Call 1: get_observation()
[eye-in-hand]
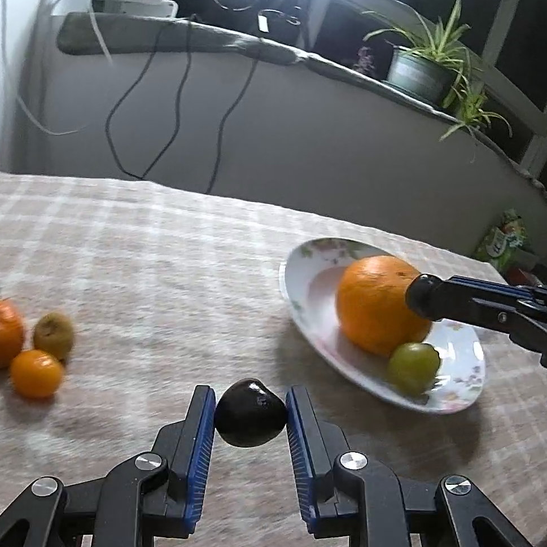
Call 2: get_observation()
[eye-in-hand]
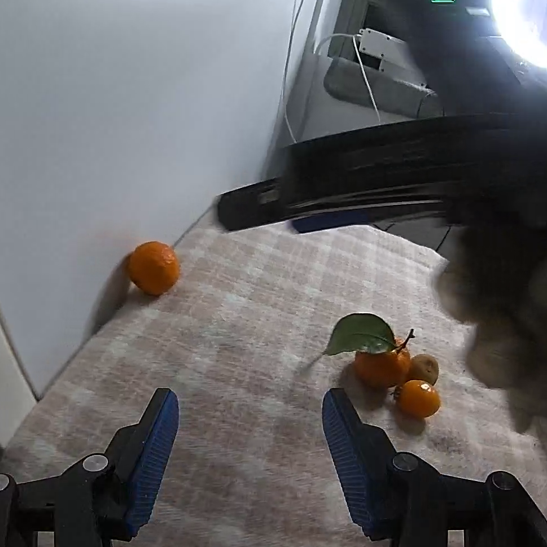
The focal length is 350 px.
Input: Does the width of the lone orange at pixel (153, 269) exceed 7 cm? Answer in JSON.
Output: {"answer": false}
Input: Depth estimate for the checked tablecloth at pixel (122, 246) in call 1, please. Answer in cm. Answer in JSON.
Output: {"answer_cm": 25.9}
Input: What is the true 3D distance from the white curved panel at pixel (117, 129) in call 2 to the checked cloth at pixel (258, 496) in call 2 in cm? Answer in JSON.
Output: {"answer_cm": 20.8}
